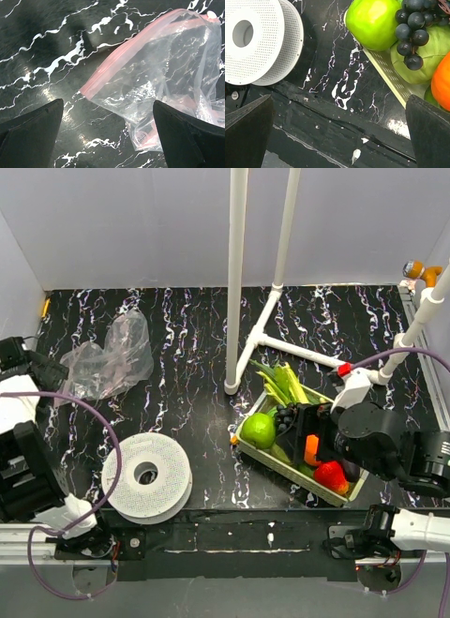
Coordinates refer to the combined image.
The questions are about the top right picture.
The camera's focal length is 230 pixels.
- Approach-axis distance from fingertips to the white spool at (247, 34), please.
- About 28 cm, forward only.
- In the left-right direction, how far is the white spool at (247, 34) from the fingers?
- 19 cm left, more or less.
